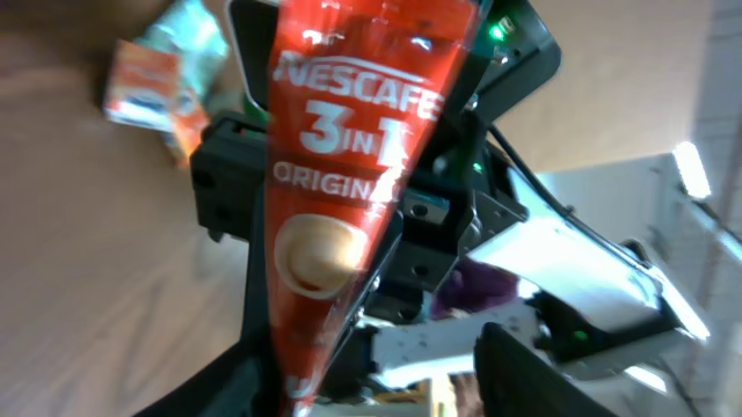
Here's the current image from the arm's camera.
Question: In the wrist camera, up or down from the end effector centerline, how far is the packet at [369, 53] in cm? No need to be exact. Count down as positive.
Answer: -7

